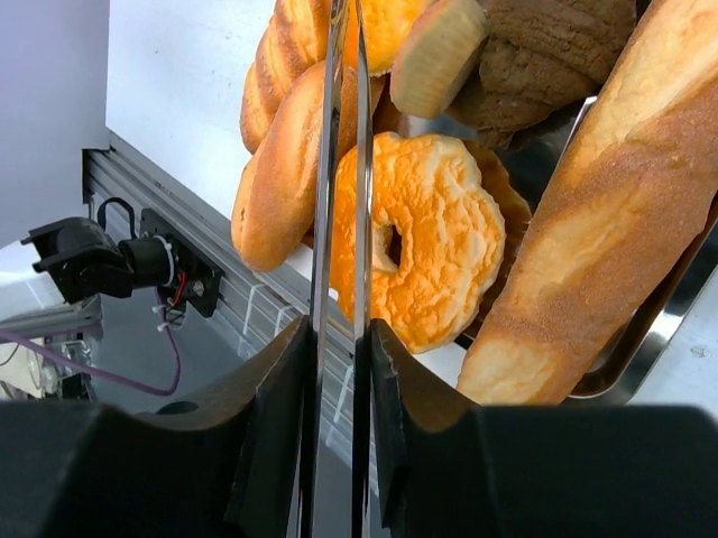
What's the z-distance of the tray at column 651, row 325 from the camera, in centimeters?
22.2 centimeters
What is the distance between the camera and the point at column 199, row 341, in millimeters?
566 millimeters
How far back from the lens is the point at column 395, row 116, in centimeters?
30.7 centimeters
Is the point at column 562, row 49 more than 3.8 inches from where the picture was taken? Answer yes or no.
Yes
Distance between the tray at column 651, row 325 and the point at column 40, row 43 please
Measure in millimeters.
805 millimeters
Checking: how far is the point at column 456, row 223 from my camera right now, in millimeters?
253 millimeters
